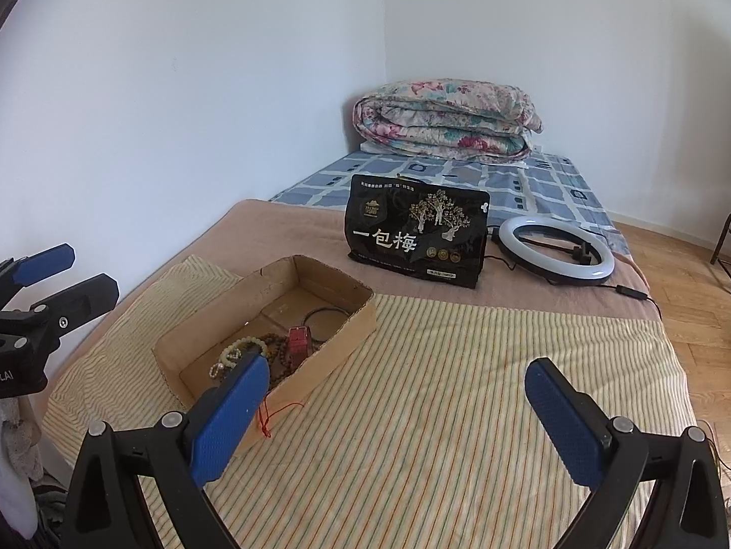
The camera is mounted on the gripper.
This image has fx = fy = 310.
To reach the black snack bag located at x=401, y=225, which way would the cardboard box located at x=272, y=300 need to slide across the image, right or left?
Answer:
right
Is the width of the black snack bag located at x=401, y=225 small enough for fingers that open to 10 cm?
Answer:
no
